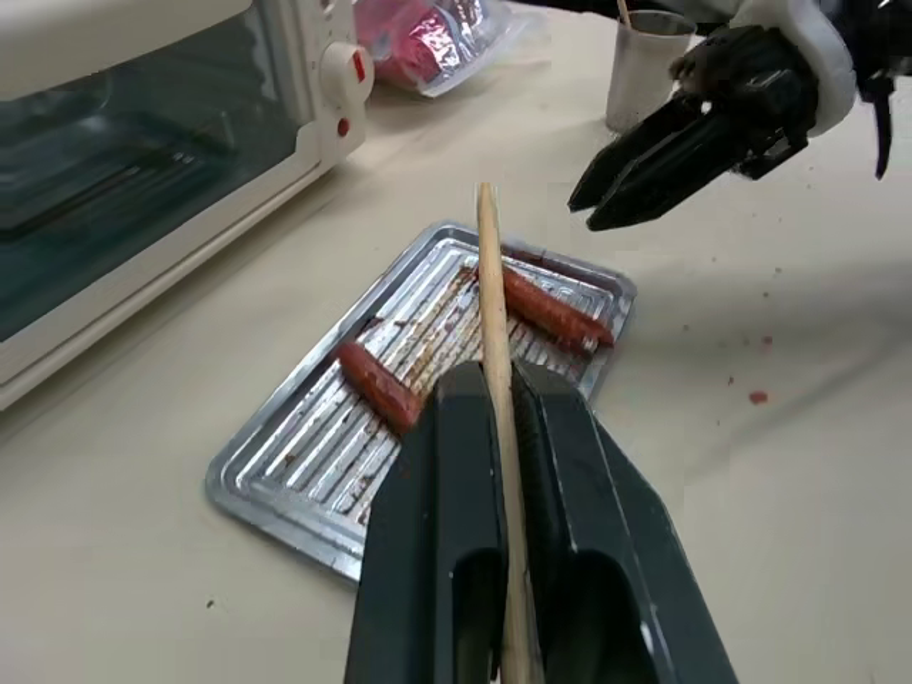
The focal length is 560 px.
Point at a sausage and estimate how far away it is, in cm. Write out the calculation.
Position in the image: (396, 405)
Edge pixels: (363, 398), (389, 372)
Span in pixels = sqrt((389 - 363)^2 + (398 - 372)^2) = 37 px
True span ≈ 1.8 cm
Depth = focal length * true span / span in pixels = 560 * 1.8 / 37 = 27.2 cm
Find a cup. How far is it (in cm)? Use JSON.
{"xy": [657, 36], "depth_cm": 42.6}
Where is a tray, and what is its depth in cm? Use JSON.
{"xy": [302, 470], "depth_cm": 23.6}
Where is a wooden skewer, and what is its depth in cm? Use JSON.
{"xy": [520, 656], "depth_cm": 6.7}
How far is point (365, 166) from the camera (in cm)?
43.3
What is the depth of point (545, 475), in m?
0.067
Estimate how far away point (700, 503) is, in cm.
24.1
